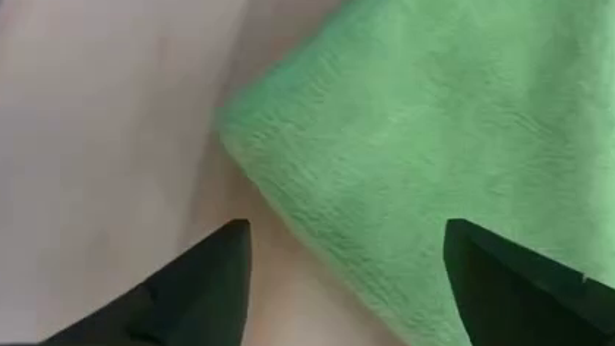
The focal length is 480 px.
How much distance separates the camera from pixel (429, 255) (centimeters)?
13.0 cm

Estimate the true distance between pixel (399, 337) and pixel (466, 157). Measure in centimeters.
5.3 cm

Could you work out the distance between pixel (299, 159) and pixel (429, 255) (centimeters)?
4.4 cm

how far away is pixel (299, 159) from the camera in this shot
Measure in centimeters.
12.5 cm

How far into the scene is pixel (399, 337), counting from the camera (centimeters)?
12.7 cm

